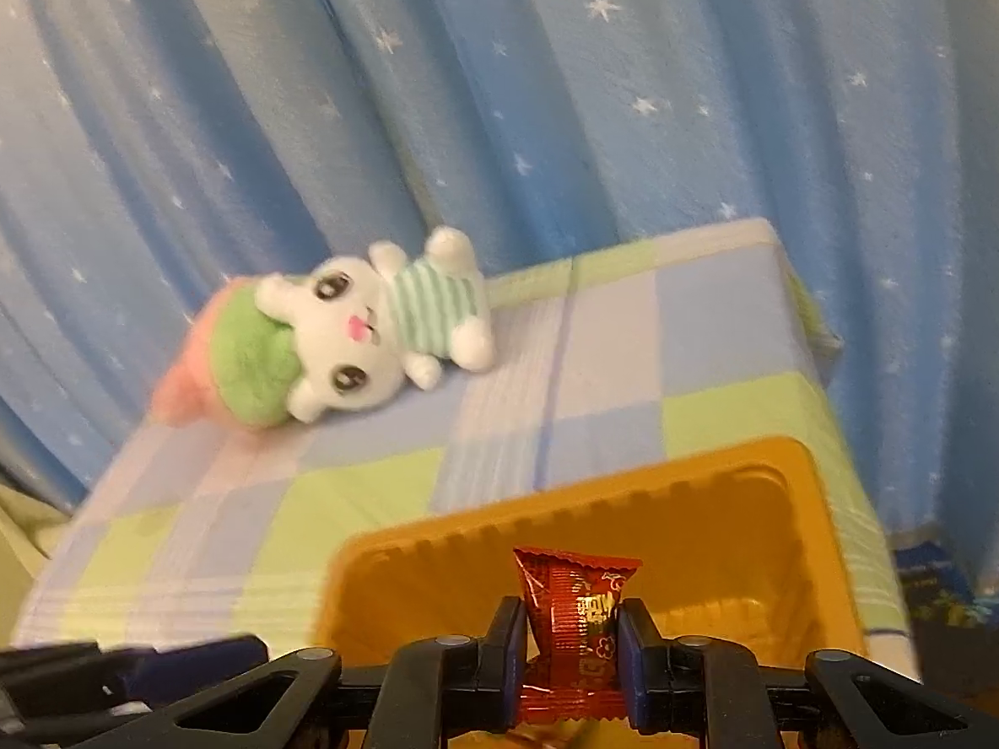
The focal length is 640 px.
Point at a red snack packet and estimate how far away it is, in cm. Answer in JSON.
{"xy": [570, 588], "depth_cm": 14.4}
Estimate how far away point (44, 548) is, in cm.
109.6
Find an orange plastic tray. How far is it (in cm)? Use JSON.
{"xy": [730, 531], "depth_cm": 25.1}
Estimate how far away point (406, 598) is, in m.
0.289
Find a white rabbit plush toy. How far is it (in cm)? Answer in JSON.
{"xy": [373, 326], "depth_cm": 46.1}
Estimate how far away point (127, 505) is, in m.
0.574
